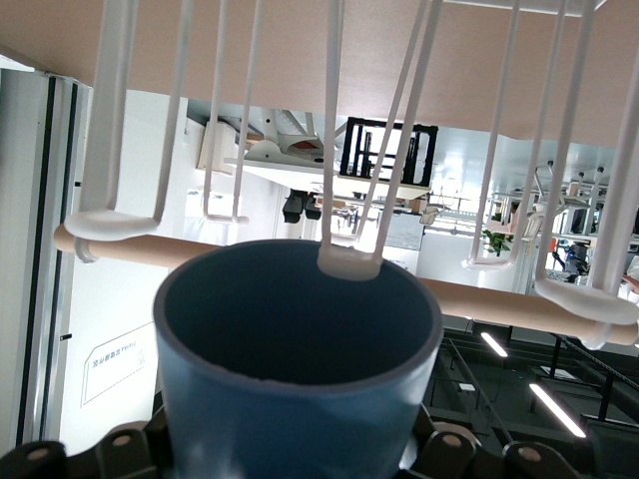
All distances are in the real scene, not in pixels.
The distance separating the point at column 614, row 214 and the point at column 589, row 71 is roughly 24.1 centimetres.
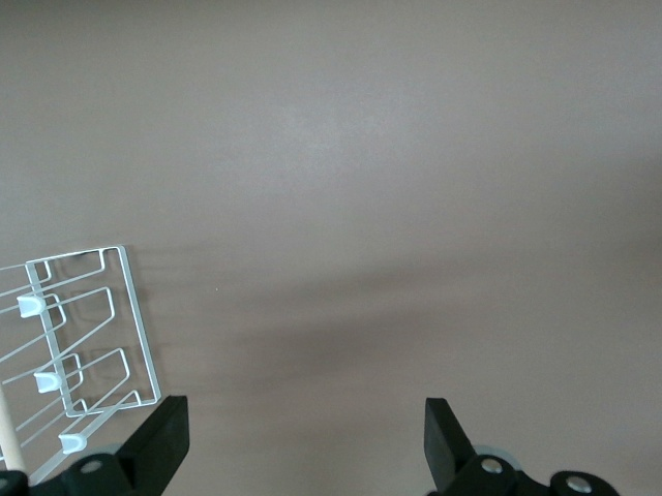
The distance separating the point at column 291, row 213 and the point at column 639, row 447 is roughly 58.5 centimetres.
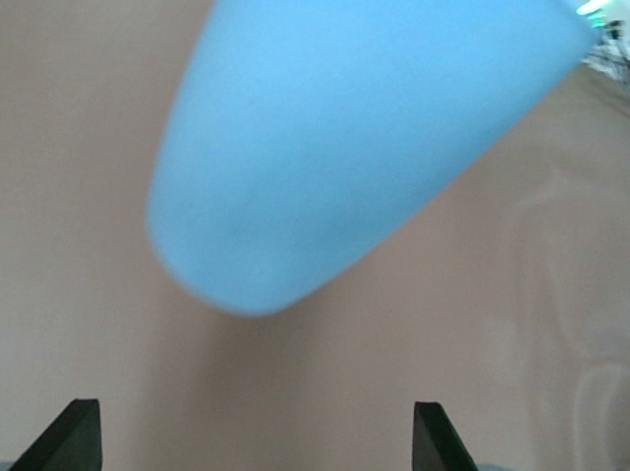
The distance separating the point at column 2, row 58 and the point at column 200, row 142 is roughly 39.9 centimetres.
